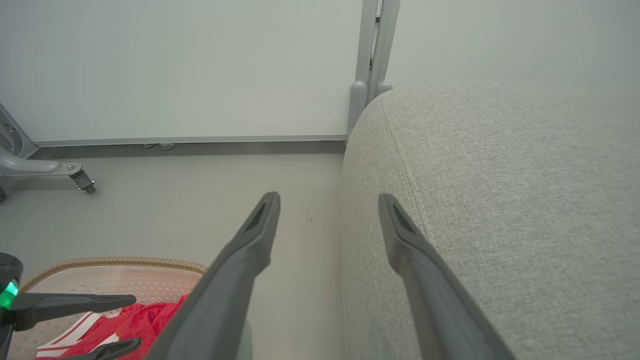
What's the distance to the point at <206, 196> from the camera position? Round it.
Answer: 64 cm
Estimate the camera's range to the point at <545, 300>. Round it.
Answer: 13 cm
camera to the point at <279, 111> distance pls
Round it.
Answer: 66 cm
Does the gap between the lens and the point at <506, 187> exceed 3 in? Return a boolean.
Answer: true
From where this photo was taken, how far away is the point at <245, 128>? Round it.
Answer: 69 cm
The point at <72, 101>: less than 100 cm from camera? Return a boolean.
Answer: true
